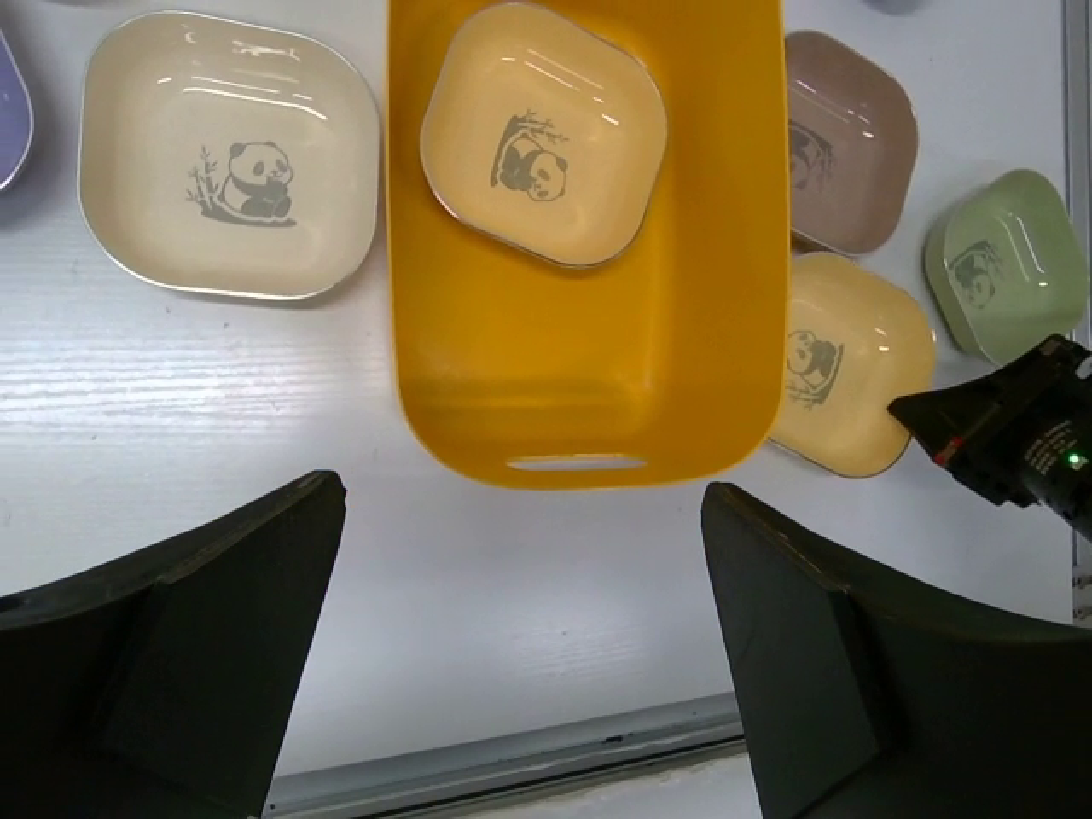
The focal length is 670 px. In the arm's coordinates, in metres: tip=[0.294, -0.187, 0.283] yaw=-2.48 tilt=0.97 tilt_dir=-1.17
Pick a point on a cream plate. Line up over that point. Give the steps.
Cream plate: at (231, 154)
Going straight down, the gripper lands at: (382, 459)
Gap right in the image ≈ -0.087 m
Gap up in the image ≈ 0.172 m
Image right, in the arm's axes = (cos(yaw), sin(yaw)) = (cos(-2.48), sin(-2.48)) = (-0.789, -0.614)
Image up, in the arm's axes = (-sin(yaw), cos(yaw)) = (0.614, -0.789)
Move = gap right * image right + gap up * image up = -0.087 * (-0.789, -0.614) + 0.172 * (0.614, -0.789) = (0.174, -0.082) m
New position = tip + move = (0.294, -0.187) + (0.174, -0.082) = (0.468, -0.269) m
Distance to move = sqrt(0.174^2 + (-0.082)^2) = 0.192 m
Lined up already (within 0.02 m)? 0.192 >= 0.02, so no
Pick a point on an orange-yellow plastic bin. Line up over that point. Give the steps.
Orange-yellow plastic bin: at (563, 376)
Going straight down, the gripper lands at: (382, 459)
Gap right in the image ≈ 0.114 m
Gap up in the image ≈ 0.054 m
Image right, in the arm's axes = (cos(yaw), sin(yaw)) = (cos(-2.48), sin(-2.48)) = (-0.789, -0.614)
Image up, in the arm's axes = (-sin(yaw), cos(yaw)) = (0.614, -0.789)
Move = gap right * image right + gap up * image up = 0.114 * (-0.789, -0.614) + 0.054 * (0.614, -0.789) = (-0.057, -0.113) m
New position = tip + move = (0.294, -0.187) + (-0.057, -0.113) = (0.237, -0.300) m
Distance to move = sqrt((-0.057)^2 + (-0.113)^2) = 0.127 m
Lined up already (within 0.02 m)? 0.127 >= 0.02, so no
